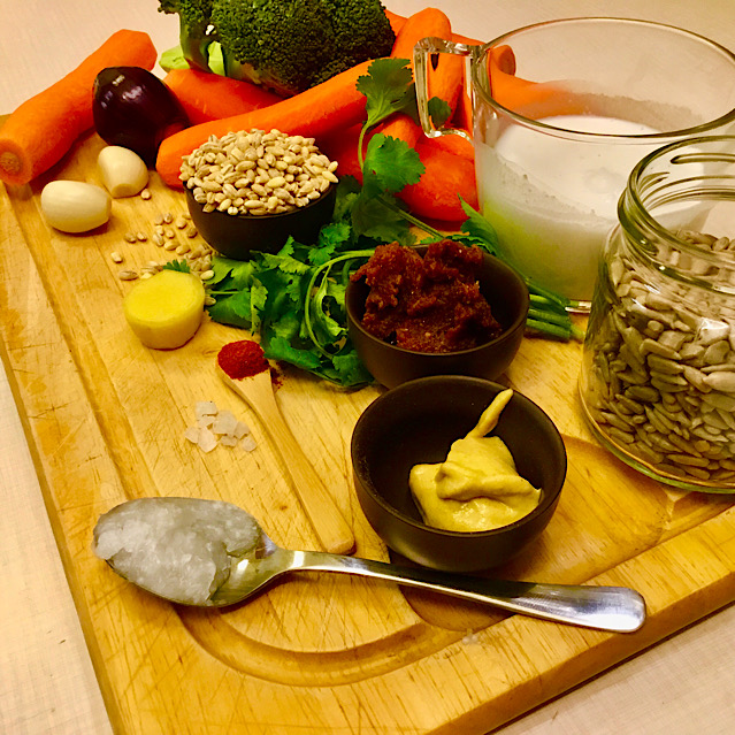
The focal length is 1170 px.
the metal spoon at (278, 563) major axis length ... 19.4 centimeters
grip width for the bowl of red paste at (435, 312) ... 7.1 centimeters
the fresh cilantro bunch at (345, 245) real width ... 11.6 centimeters
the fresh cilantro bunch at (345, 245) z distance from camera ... 52.5 centimeters
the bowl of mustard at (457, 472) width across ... 7.7 centimeters
